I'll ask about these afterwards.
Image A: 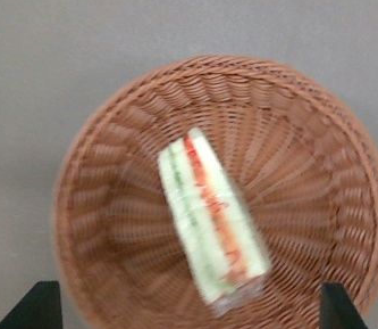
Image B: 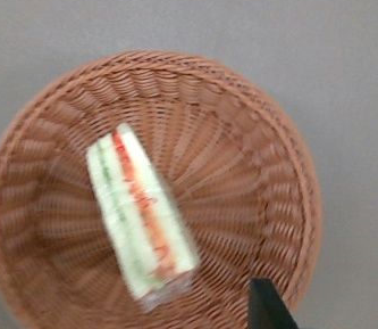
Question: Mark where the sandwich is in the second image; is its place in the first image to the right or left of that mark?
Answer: right

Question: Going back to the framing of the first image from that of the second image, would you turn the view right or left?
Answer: left

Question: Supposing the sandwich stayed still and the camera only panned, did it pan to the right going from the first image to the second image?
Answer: yes

